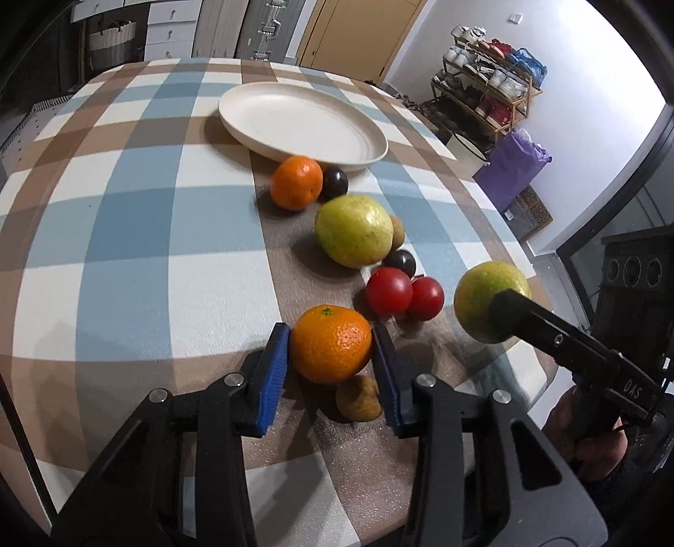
Of the spot at pixel x=331, y=301 and the spot at pixel x=137, y=322, which lies nearer to the camera? Answer in a sentence. Of the two, the spot at pixel x=331, y=301 and the spot at pixel x=137, y=322, the one nearest the camera is the spot at pixel x=137, y=322.
Along the viewing direction, how far away is the spot at pixel x=425, y=281? Answer in a sentence. In this image, the depth of the spot at pixel x=425, y=281 is roughly 17.3 cm.
Estimate the true distance between the spot at pixel x=425, y=281 and the spot at pixel x=137, y=322. Answer in a sentence. The direct distance between the spot at pixel x=425, y=281 and the spot at pixel x=137, y=322 works out to 18.5 cm.
How far back from the lens is the spot at pixel x=130, y=364? Answer in a sentence. From the lens, the spot at pixel x=130, y=364 is about 9.9 cm away.
If I drew a straight line from the spot at pixel x=373, y=460 to the spot at pixel x=422, y=314, how long would it be? Answer in a sentence. In the real scene, the spot at pixel x=373, y=460 and the spot at pixel x=422, y=314 are separated by 10.1 cm, point to point.
If you measured from the camera, how much farther would the spot at pixel x=394, y=66 be than the spot at pixel x=373, y=460? Answer in a sentence. The spot at pixel x=394, y=66 is more remote from the camera than the spot at pixel x=373, y=460 by 187.4 cm.
